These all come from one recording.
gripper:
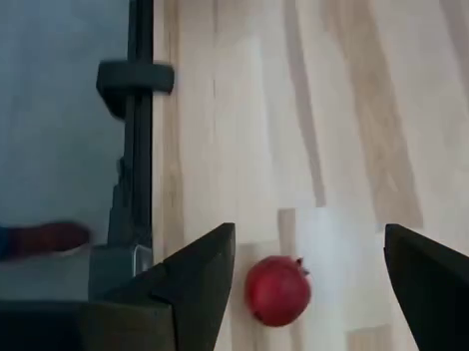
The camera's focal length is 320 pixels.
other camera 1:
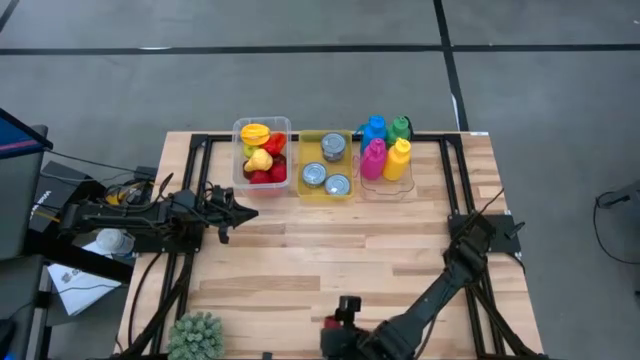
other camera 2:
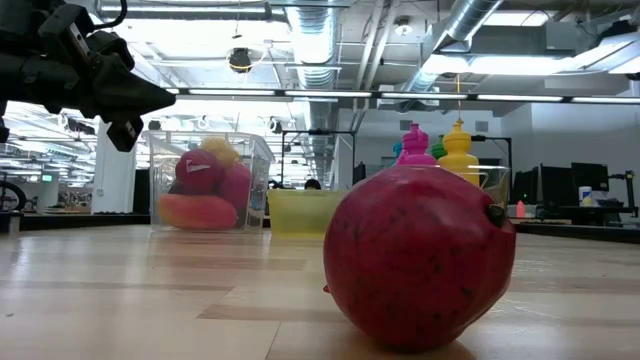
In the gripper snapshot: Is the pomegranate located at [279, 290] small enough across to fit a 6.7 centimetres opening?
yes
